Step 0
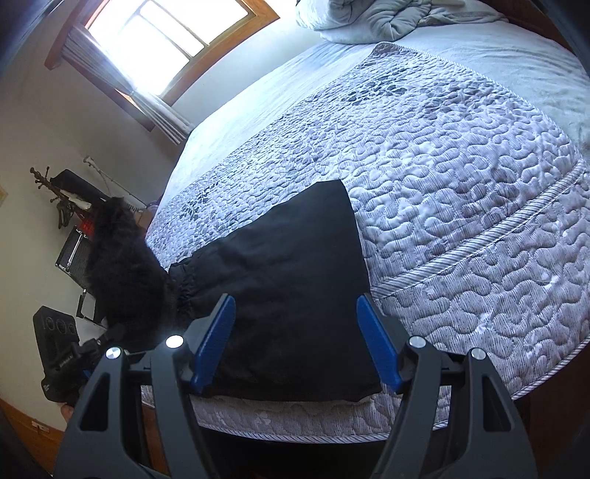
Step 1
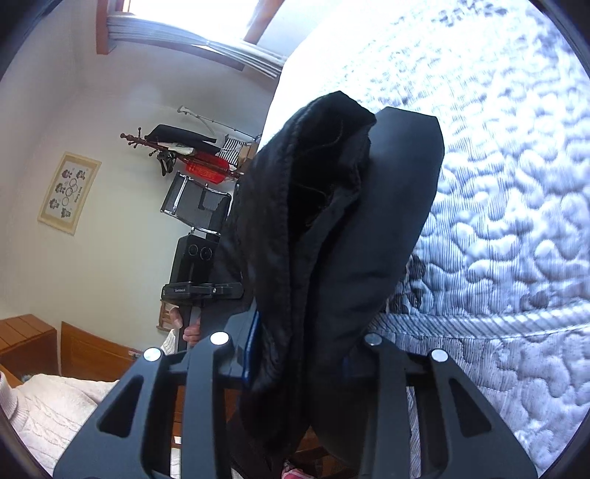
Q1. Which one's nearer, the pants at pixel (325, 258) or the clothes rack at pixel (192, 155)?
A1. The pants

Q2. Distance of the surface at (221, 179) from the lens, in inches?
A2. 94.4 inches

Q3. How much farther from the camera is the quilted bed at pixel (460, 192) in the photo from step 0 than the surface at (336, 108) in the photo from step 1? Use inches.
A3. 4.8 inches

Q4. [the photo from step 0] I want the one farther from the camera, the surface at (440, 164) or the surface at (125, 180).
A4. The surface at (125, 180)

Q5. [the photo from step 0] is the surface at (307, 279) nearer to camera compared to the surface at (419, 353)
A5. No

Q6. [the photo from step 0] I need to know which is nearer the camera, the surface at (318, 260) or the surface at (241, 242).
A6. The surface at (318, 260)

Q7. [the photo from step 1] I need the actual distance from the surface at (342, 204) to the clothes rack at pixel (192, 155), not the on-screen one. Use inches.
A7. 97.0 inches

